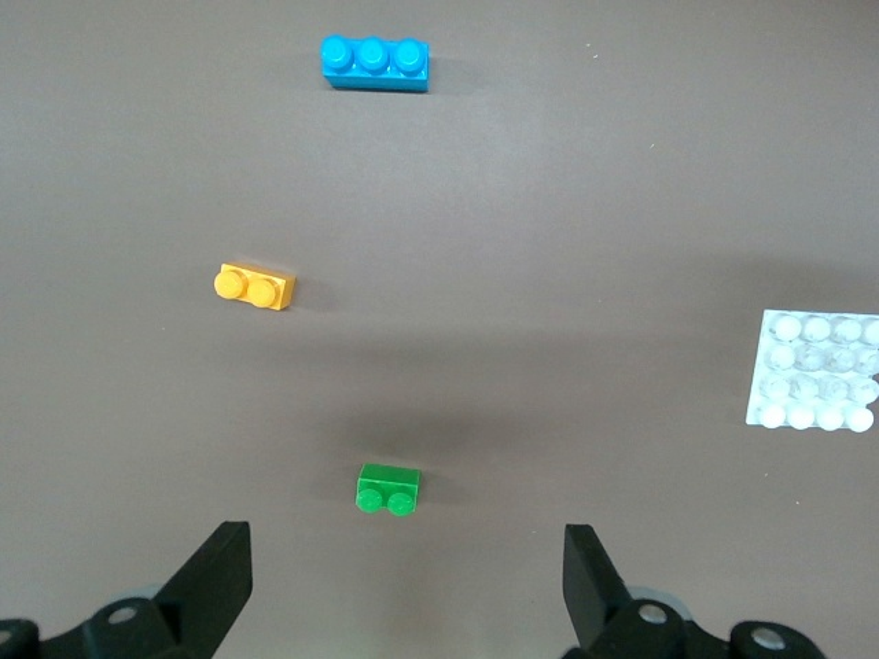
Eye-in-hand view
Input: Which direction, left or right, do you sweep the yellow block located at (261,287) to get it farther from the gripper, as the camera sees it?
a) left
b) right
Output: a) left
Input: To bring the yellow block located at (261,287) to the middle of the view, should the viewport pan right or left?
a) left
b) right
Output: a) left
